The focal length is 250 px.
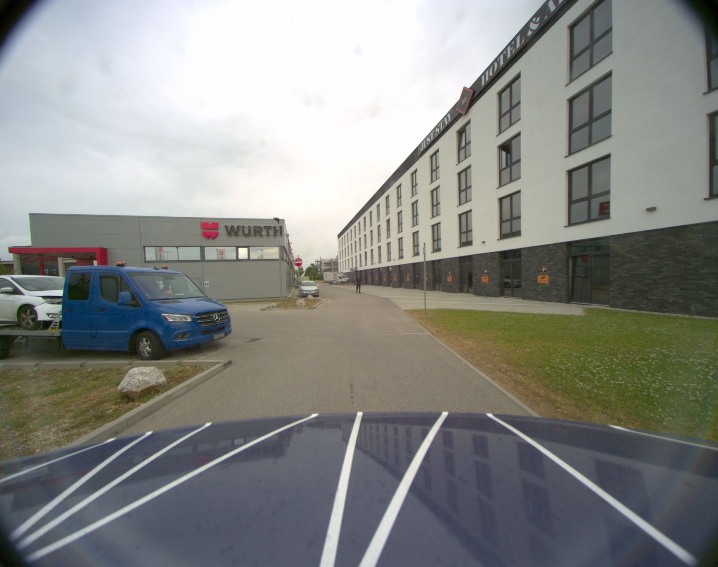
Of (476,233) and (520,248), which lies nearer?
(520,248)

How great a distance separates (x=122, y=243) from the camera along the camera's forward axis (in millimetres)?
18297

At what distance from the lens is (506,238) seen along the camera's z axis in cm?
1517

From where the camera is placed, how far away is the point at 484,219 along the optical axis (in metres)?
16.7

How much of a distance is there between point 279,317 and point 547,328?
34.2 feet

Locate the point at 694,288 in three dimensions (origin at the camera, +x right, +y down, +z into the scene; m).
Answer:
(10.49, 0.07, 7.93)

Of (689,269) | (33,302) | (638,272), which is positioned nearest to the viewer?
(33,302)

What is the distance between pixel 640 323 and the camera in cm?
773

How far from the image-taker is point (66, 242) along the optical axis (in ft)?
57.6

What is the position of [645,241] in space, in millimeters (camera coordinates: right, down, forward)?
(10191, -1614, 9022)

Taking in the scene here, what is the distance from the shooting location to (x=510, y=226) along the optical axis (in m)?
15.2

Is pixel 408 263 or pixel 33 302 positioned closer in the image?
pixel 33 302

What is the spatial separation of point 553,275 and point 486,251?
4841 millimetres

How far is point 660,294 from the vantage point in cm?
867

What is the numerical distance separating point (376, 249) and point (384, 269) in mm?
4937

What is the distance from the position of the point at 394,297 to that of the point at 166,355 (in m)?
16.0

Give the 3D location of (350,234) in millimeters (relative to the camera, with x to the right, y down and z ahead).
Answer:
(-2266, -12165, 59649)

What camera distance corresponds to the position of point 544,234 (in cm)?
1266

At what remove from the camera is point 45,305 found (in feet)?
20.5

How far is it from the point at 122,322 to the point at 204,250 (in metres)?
16.1

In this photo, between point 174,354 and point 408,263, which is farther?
point 408,263

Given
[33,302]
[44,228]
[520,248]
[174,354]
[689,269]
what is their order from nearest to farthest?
[174,354] → [33,302] → [689,269] → [520,248] → [44,228]

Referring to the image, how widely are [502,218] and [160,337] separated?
17283mm
